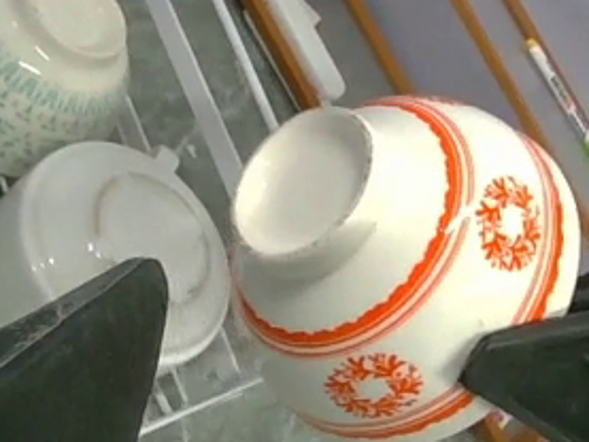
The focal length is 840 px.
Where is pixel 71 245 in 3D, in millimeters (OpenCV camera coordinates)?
(-87, 9, 340)

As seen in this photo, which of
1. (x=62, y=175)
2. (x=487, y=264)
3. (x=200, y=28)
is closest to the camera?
(x=487, y=264)

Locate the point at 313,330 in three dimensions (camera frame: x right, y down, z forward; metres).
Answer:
(0.005, 0.028, 0.219)

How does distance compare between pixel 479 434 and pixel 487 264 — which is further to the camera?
pixel 479 434

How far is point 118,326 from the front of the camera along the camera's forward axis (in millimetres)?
132

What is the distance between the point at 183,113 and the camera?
22.83 inches

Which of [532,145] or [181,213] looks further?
[181,213]

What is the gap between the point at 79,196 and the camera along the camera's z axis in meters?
0.355

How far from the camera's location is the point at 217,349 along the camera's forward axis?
0.502 m

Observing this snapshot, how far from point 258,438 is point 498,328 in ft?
1.004

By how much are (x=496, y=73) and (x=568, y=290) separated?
42.2 cm

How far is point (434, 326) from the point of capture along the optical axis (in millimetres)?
210

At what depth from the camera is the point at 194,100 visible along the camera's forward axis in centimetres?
42.8

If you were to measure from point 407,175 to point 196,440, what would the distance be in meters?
0.292

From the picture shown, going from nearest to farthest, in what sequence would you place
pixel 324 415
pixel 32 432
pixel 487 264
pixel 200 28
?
pixel 32 432
pixel 487 264
pixel 324 415
pixel 200 28

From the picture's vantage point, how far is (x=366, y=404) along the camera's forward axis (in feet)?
0.729

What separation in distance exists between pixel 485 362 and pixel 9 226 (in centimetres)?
21.4

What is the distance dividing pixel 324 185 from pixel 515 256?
53mm

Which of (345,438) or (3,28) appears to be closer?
(345,438)

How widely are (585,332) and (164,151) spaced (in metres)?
0.264

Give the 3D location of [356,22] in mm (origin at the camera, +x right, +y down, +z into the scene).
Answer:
(61, -195, 806)

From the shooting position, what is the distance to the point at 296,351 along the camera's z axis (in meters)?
0.225

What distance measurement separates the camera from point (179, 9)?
633 mm
